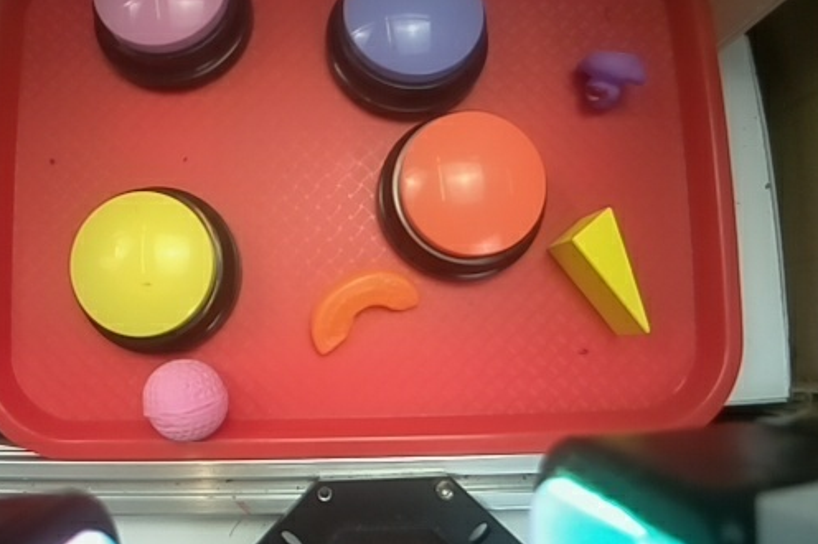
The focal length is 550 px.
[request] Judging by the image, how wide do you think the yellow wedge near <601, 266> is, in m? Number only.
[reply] 0.03
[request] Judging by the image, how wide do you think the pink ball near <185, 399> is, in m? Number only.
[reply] 0.04
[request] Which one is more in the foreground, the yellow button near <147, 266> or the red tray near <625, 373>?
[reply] yellow button
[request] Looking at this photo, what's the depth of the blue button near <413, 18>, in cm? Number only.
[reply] 27
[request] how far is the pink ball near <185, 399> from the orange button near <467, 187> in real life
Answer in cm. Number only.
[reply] 17
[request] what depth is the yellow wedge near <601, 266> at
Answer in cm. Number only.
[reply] 27
